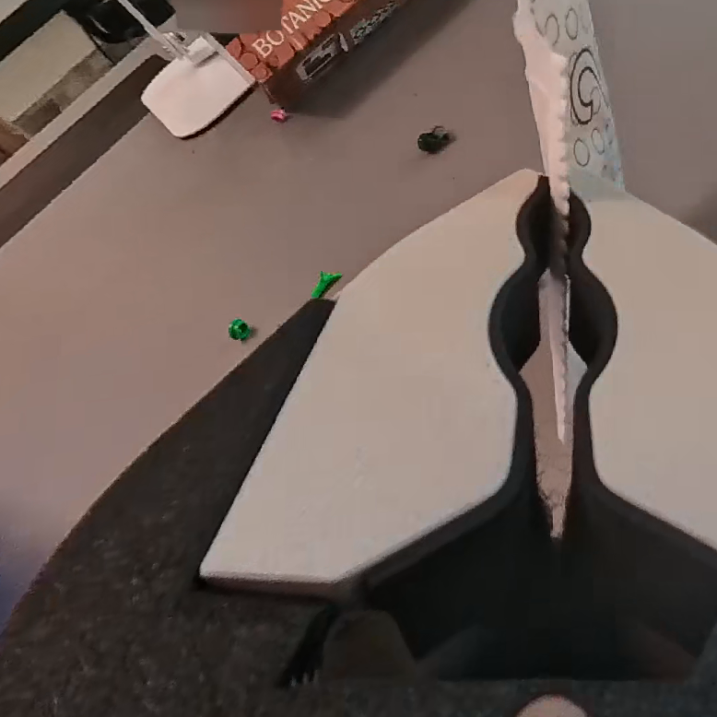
Work out how far the white paper bag at [556, 5] is from the camera's viewpoint. (in cm) Roughly is fine. Number only. -> 11
Say whether the spot at pixel [259, 447] sits closer to the lens than the spot at pixel [597, 29] does. -> yep
the depth at the spot at pixel [320, 494]? (in cm) Roughly is fine. Number only. -> 8
Give the depth of the spot at pixel [144, 566] relative to the camera. (in cm) Roughly is fine. Number only. -> 8
Using depth, how far is the white paper bag at [556, 5] from the spot at pixel [333, 529]? (in cm) Roughly is fine. Number only. -> 8
how far apart the spot at pixel [259, 447] and the spot at pixel [255, 529]
(in cm) Roughly is fine. Number only. -> 1
Estimate how far from the lens the spot at pixel [286, 594] is. (in cm) Roughly is fine. Number only. -> 7
